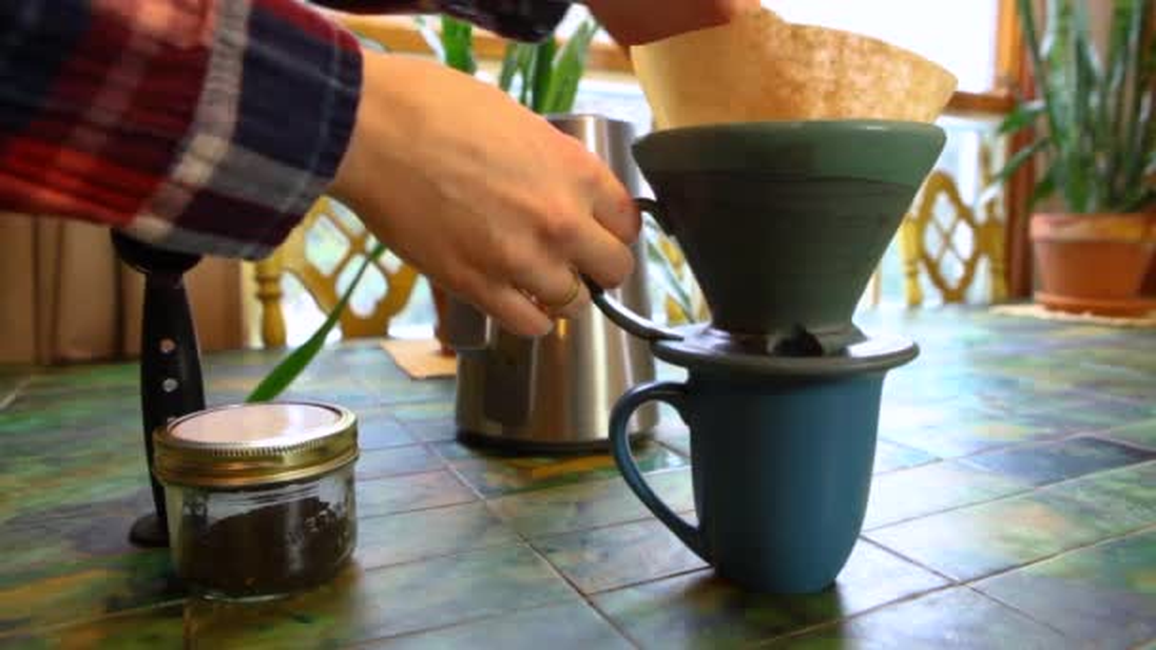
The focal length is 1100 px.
Guess how far the blue ceramic mug at pixel (767, 472) is from the lens.
(a) 881 millimeters (b) 474 millimeters (c) 1637 millimeters (d) 3042 millimeters

(b) 474 millimeters

Estimate the actual length of the gold jar lid at pixel (255, 443).
(a) 167 millimeters (b) 89 millimeters

(b) 89 millimeters

For my lab report, what is the width of the glass mason jar at pixel (259, 497)?
(a) 145 millimeters (b) 92 millimeters (c) 362 millimeters (d) 229 millimeters

(b) 92 millimeters

how wide the blue ceramic mug at pixel (767, 472) is?
(a) 567 millimeters (b) 258 millimeters (c) 118 millimeters

(c) 118 millimeters

Find the distance between the paper coffee filter at pixel (784, 75) and the camera.
(a) 862 millimeters (b) 118 millimeters (c) 444 millimeters (d) 229 millimeters

(c) 444 millimeters

